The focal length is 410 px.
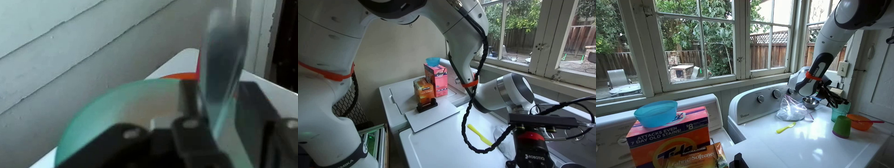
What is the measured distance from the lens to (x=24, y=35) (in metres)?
0.53

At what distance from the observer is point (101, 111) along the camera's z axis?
173mm

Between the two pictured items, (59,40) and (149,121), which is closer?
(149,121)

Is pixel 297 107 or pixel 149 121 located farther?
pixel 297 107

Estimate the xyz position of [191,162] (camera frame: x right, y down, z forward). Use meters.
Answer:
(0.010, 0.019, 0.101)

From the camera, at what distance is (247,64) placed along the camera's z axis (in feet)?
3.79

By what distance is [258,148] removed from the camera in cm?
14.1

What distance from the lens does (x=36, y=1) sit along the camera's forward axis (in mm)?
523

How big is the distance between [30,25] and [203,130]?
451mm

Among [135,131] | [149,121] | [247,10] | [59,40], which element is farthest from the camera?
[247,10]

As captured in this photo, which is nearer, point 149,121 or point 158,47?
point 149,121

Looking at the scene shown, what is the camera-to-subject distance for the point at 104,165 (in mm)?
106

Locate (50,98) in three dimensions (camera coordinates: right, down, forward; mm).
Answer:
(-151, 22, 628)

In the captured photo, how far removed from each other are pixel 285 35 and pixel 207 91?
1048mm

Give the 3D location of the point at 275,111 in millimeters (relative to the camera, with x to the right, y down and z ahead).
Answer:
(43, 9, 140)

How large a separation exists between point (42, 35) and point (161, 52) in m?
0.31

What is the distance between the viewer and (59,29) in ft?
1.90

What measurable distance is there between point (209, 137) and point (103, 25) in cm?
54.4

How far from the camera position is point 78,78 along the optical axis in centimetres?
65.8

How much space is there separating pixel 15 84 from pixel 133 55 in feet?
0.81

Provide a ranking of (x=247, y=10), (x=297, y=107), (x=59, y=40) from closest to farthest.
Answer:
(x=297, y=107), (x=59, y=40), (x=247, y=10)

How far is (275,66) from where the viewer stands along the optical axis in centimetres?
120.7

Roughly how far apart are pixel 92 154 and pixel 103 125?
2.21 inches
